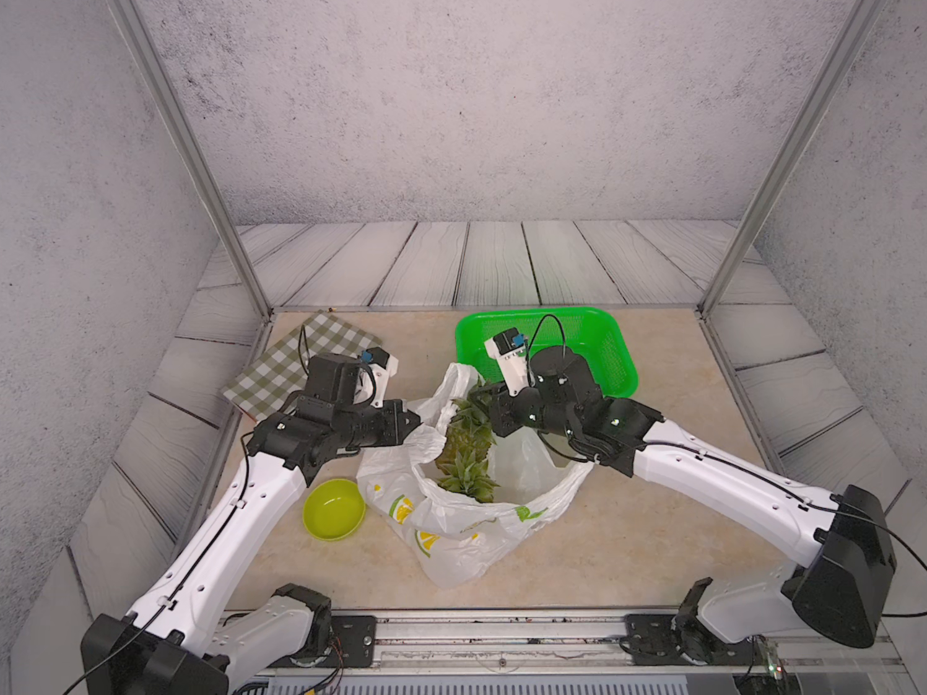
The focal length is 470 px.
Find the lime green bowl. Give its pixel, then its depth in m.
(334, 510), 0.863 m
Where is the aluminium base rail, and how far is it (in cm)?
(653, 638), 74.4 cm
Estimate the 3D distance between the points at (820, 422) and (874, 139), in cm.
49.8
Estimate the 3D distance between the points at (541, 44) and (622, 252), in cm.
51.7
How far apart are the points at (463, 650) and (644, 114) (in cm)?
100.2
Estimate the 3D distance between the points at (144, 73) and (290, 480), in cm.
77.8
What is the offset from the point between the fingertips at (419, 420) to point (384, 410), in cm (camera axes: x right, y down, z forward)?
-4.2, -2.8, -9.0
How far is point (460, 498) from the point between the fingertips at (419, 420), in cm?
14.6
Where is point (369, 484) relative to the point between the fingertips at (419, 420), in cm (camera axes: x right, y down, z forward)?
-8.9, 11.7, 3.9
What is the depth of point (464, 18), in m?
0.781
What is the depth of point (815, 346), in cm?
89.9
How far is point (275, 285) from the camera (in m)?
1.218
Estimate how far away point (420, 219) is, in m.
1.079
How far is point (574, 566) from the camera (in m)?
0.826
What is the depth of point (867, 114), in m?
0.774
